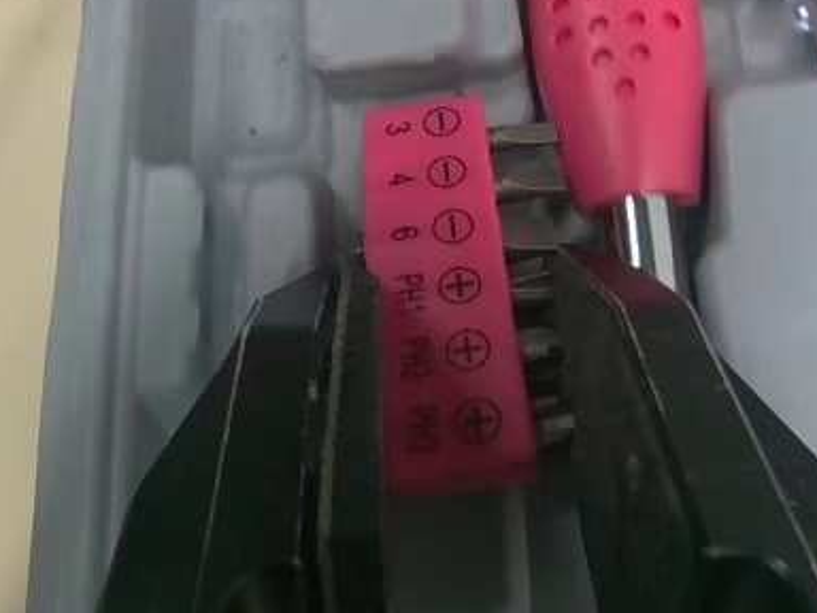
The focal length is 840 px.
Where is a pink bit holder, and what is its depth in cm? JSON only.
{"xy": [439, 190], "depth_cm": 10.2}
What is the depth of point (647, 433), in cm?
6.5
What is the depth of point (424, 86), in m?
0.116
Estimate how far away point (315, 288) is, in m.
0.090
